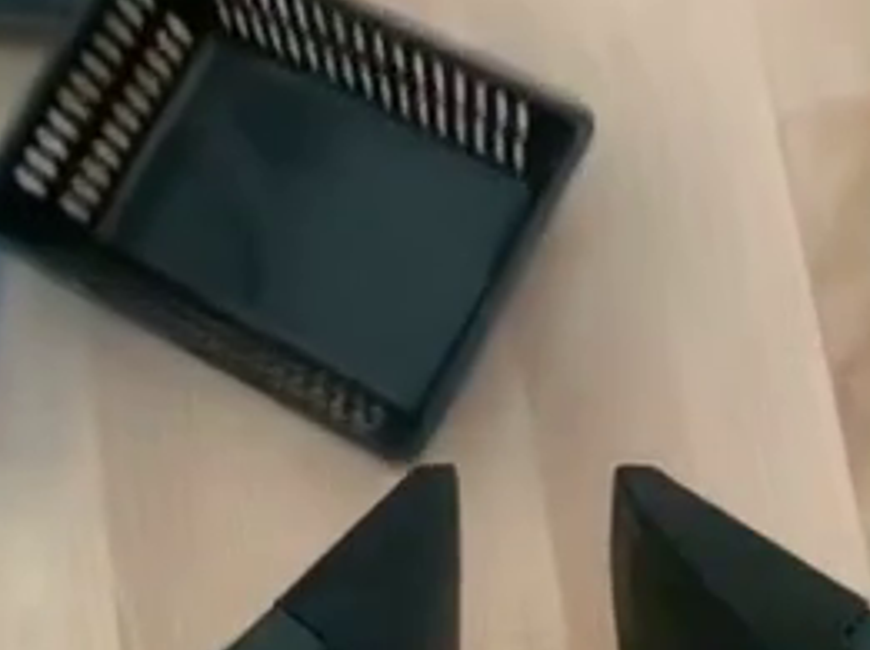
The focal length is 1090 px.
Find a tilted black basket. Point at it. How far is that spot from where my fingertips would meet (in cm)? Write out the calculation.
Where the fingertips would meet: at (537, 518), depth ~ 10.9 cm
Tilted black basket: at (285, 181), depth ~ 36.3 cm
Ahead = object depth - fingertip depth = 36.3 - 10.9 = 25.4 cm
Right of the fingertips ~ -6.0 cm
Down from the fingertips ~ -6.9 cm
Distance = sqrt(ahead**2 + right**2 + down**2) = sqrt(25.4**2 + (-6.0)**2 + (-6.9)**2) = 27.0 cm
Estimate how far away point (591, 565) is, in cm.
33.4
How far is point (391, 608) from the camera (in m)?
0.074
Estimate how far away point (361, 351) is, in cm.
35.1
